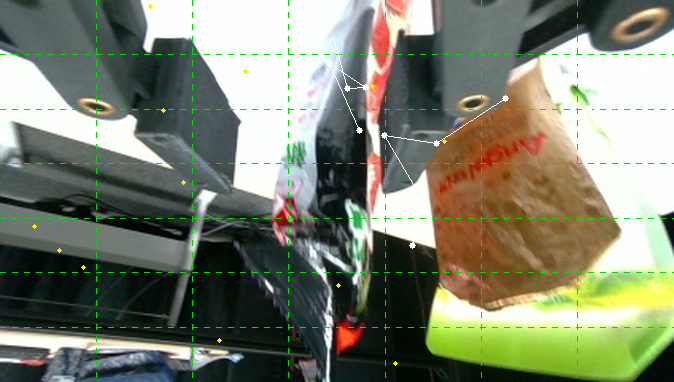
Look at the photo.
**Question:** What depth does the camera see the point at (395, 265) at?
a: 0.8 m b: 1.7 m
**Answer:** b

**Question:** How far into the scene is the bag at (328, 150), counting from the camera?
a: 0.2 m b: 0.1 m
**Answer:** b

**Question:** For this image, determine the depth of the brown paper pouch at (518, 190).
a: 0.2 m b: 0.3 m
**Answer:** a

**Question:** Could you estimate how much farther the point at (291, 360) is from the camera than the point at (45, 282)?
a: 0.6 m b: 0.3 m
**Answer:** b

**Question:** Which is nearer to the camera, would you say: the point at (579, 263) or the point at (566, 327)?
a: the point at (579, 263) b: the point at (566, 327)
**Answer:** a

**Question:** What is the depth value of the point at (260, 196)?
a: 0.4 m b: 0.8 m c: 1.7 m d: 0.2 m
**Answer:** c

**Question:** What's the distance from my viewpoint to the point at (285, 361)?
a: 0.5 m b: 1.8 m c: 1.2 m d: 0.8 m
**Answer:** b

